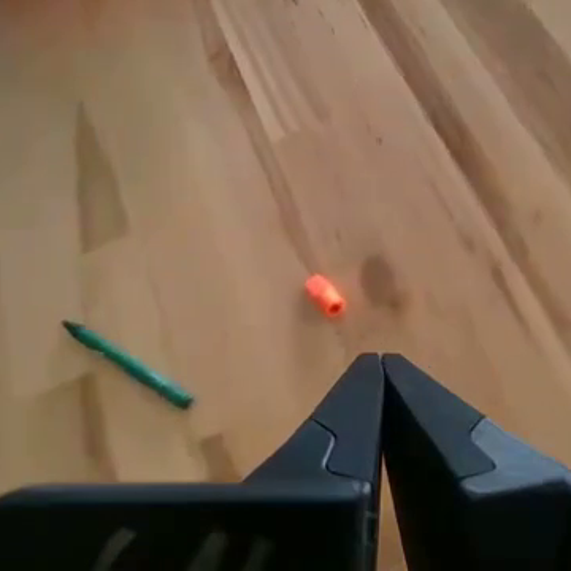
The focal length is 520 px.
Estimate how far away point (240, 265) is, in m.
0.272
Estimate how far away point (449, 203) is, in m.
0.266
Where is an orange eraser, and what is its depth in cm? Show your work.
Pixel: (321, 291)
Endpoints: (308, 278), (341, 312)
Size in the image = √((341 − 308)² + (312 − 278)²) = 47 px
True size ≈ 2.4 cm
Distance = focal length × true size ÷ size in the image = 520 × 2.4 ÷ 47 = 26.6 cm
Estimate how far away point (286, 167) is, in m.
0.290
